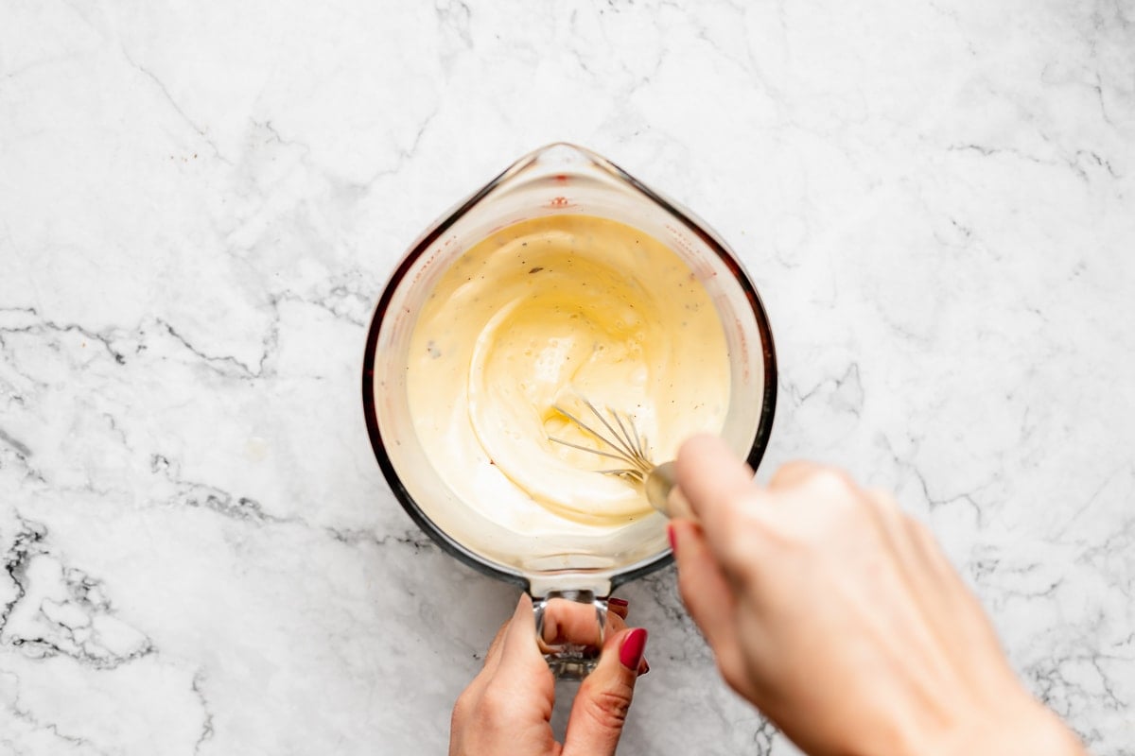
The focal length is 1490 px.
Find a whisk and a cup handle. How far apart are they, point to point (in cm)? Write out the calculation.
Whisk: pixel (630, 456), depth: about 56.3 cm
Cup handle: pixel (573, 625), depth: about 52.4 cm
Gap across the image: about 6.1 cm
Depth gap = 56.3 - 52.4 = 3.9 cm
Distance = sqrt(gap across the image^2 + depth gap^2) = sqrt(6.1^2 + 3.9^2) = 7.2 cm
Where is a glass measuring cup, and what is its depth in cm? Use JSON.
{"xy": [416, 465], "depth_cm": 54.9}
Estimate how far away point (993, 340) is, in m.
0.60
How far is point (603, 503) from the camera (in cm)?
56.0
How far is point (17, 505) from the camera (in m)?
0.60
